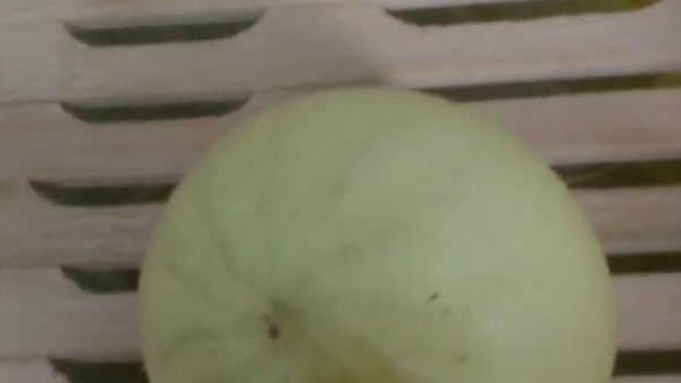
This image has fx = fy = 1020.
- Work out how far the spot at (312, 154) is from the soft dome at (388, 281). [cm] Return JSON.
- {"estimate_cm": 1.8}
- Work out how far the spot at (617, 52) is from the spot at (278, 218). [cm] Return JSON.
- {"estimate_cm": 7.1}
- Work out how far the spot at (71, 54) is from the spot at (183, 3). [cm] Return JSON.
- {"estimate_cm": 2.0}
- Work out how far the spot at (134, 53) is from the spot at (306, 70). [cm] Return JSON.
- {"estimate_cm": 2.8}
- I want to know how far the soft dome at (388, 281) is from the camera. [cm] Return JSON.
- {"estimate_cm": 10.8}
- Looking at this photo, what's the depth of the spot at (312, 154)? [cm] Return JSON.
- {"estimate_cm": 11.6}
